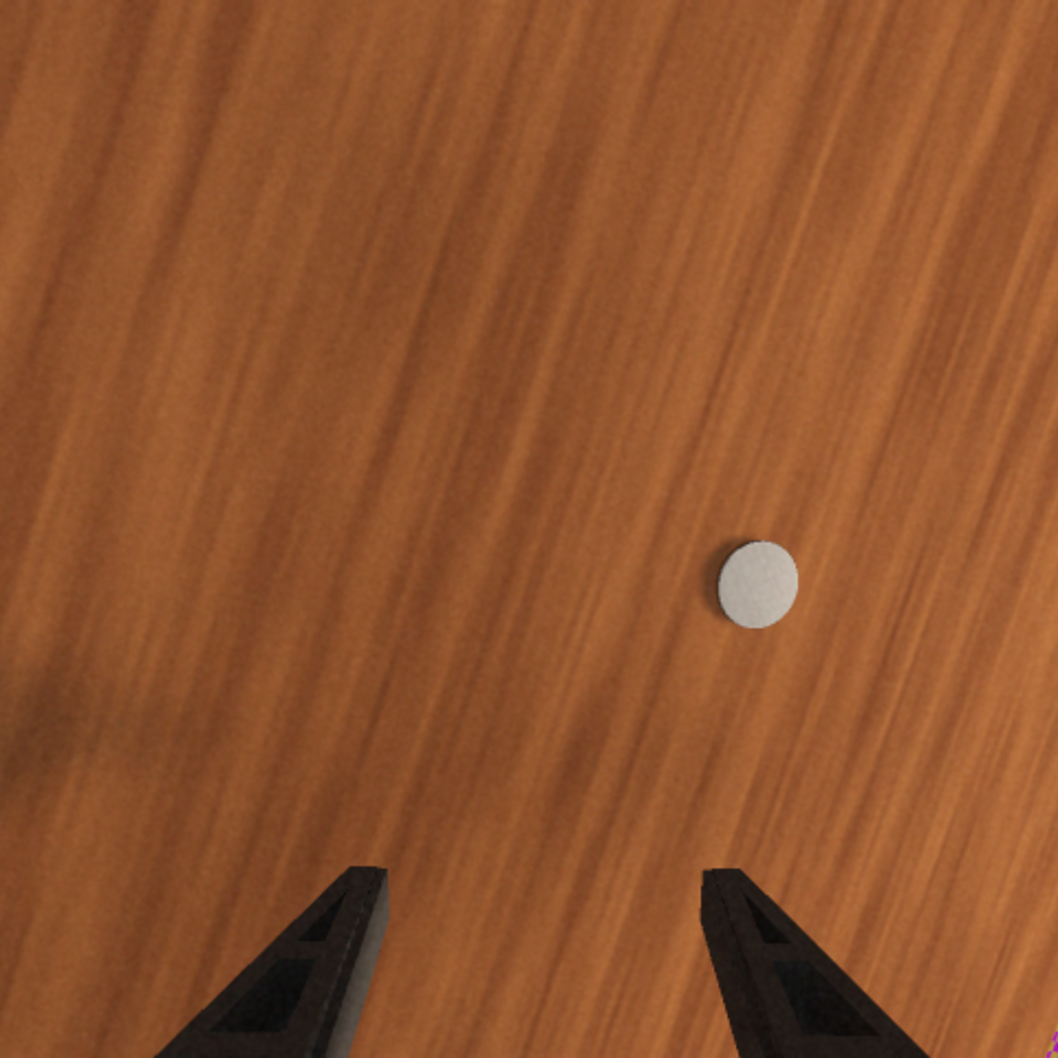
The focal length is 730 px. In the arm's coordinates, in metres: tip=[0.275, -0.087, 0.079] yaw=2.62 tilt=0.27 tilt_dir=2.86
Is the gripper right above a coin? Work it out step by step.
Coin: pixel (757, 585)
Where the gripper would land: (499, 788)
Error right in the picture ≈ 0.062 m
Error up in the picture ≈ 0.044 m
Picture right, in the arm's axes = (cos(yaw), sin(yaw)) = (cos(2.62), sin(2.62)) = (-0.867, 0.498)
Picture up, in the arm's axes = (-sin(yaw), cos(yaw)) = (-0.498, -0.867)
Move = error right × picture right + error up × picture up = 0.062 × (-0.867, 0.498) + 0.044 × (-0.498, -0.867) = (-0.076, -0.007) m
Target = tip + move = (0.275, -0.087) + (-0.076, -0.007) = (0.199, -0.094) m
Distance to move = √((-0.076)² + (-0.007)²) = 0.076 m
Lined up (within 0.02 m)? 0.076 ≥ 0.02, so no
